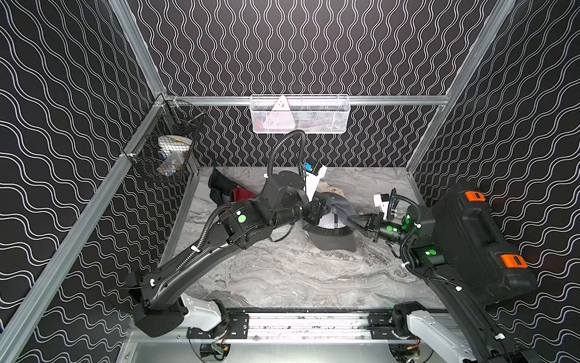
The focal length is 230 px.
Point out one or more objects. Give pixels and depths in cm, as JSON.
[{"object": "black orange tool case", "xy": [464, 218], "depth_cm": 76.0}]
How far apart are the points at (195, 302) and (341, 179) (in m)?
0.877
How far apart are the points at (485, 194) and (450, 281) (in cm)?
44.7
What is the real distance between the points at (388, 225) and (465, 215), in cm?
32.5
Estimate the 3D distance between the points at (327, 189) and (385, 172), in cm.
39.9
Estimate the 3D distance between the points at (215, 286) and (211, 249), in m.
0.529
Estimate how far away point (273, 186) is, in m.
0.411
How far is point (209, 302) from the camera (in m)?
0.634
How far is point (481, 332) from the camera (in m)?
0.425
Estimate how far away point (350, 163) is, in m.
1.257
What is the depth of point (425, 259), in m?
0.546
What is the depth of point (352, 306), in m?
0.805
